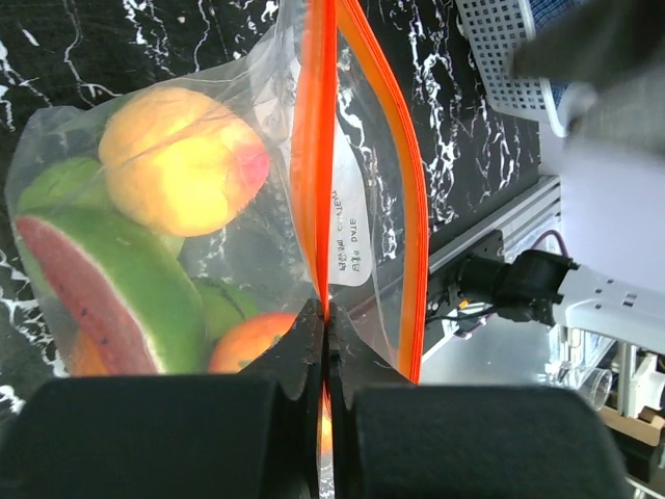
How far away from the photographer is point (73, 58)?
0.273 meters

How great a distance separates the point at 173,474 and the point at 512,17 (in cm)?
52.6

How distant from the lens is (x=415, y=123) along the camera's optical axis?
1.601 ft

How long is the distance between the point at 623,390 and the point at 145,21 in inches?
60.47

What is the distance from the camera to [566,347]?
908 millimetres

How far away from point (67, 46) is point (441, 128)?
0.404 metres

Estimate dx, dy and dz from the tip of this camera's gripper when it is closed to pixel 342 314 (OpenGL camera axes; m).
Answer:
(0.005, 0.000, 0.019)

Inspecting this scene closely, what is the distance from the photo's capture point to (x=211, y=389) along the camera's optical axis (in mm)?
35

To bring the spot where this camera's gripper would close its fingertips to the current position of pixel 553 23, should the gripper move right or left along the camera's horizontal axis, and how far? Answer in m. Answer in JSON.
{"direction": "right", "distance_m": 0.087}

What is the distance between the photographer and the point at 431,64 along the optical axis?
0.487 m

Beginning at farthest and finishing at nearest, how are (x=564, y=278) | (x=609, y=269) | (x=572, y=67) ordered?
(x=609, y=269), (x=564, y=278), (x=572, y=67)

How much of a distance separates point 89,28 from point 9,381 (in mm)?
252

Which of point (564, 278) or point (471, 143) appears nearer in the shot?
point (564, 278)

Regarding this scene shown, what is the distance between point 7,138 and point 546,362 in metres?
0.938

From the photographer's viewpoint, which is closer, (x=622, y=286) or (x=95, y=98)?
(x=95, y=98)

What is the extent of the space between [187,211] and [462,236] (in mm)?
465

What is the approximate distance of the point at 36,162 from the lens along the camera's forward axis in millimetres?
264

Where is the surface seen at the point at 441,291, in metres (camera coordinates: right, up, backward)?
(0.148, -0.053, -0.559)

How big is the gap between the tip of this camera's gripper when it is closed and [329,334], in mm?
38

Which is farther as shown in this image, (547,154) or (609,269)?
(609,269)

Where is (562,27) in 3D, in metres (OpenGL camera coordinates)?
(0.089, 0.088, -0.156)

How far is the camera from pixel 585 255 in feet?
2.566

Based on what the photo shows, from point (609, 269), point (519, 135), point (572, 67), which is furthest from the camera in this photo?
point (609, 269)

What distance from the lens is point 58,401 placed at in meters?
0.033

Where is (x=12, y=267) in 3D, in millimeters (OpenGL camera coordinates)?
(-218, -10, -272)

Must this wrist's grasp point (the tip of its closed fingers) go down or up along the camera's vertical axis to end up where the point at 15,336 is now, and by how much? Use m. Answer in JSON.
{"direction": "down", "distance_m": 0.039}

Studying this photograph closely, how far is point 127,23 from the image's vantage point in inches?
11.35
